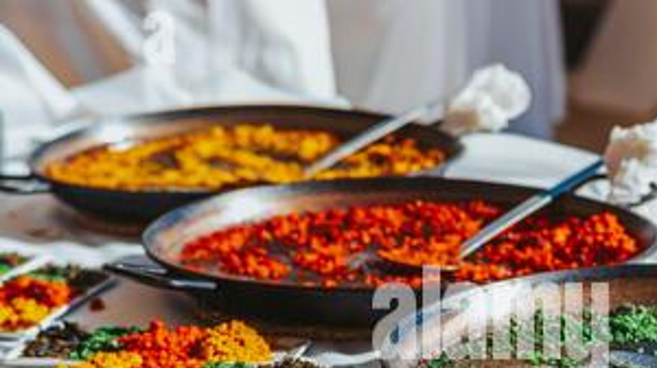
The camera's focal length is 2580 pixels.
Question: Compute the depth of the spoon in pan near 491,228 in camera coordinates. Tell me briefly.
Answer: It's 2.73 meters away.

